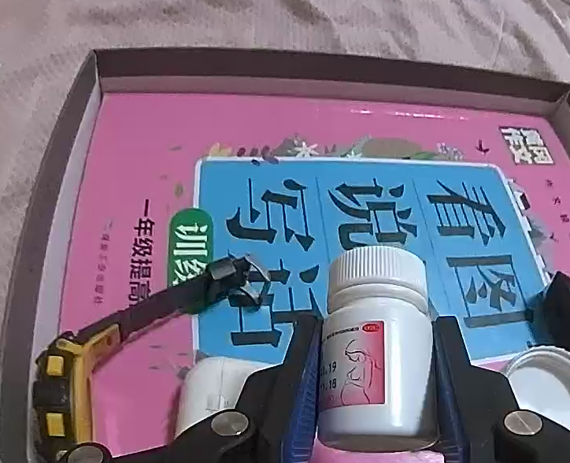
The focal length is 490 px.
- Check whether the small white charger near (209, 389) lies at a greater depth than the pink book near (312, 202). Write 1 for yes and 0 for no.
- 0
- Depth estimate for the surface at (182, 20), please. Report lengths in centimetres.
- 29.7 centimeters
- What distance is there between the shallow box near (90, 107) and the white cap near (549, 385) in centimetres?
- 25.8 centimeters
- how far between the white pill bottle near (375, 357) and the pink book near (312, 202)
Report lengths in centimetres.
- 13.8 centimeters
- Of the two, the white cap near (549, 385) and the yellow tape measure near (75, 365), which is closest to the camera?
- The yellow tape measure
- Which of the shallow box near (90, 107) and the white pill bottle near (375, 357) is at the greater distance from the camera?
- The shallow box
- What's the camera depth reading for the surface at (242, 459) in centimetres?
- 7.8 centimeters
